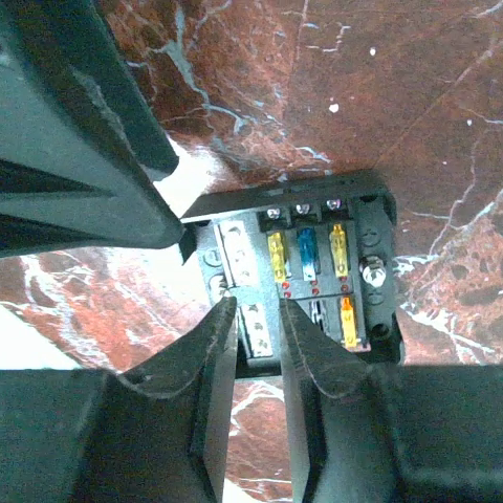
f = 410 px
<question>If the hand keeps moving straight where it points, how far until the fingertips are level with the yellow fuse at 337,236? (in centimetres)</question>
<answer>2.9 cm forward.</answer>
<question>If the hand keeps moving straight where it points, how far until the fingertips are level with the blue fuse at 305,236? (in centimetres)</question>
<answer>3.0 cm forward.</answer>
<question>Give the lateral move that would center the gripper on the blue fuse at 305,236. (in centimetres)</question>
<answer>It comes to 2.4 cm to the right.</answer>
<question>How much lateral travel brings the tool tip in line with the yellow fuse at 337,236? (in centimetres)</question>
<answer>For the yellow fuse at 337,236: 3.6 cm to the right.</answer>
